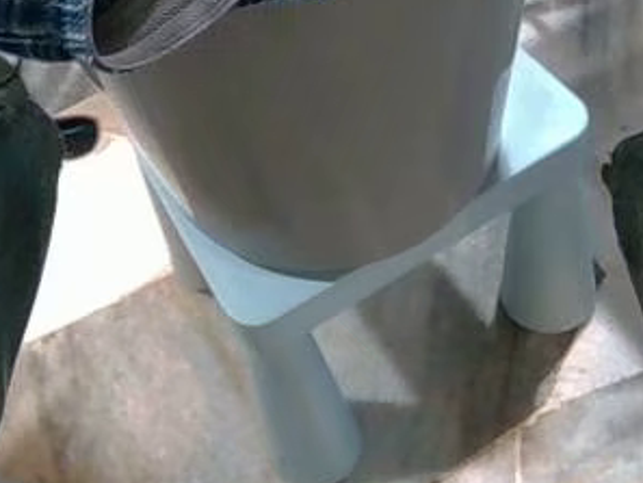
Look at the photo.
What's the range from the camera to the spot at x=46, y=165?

~9.6 cm

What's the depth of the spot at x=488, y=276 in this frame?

~88.4 cm

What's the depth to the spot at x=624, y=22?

~100.7 cm

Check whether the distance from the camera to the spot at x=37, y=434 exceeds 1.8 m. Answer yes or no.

no

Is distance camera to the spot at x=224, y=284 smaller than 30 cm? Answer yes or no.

no

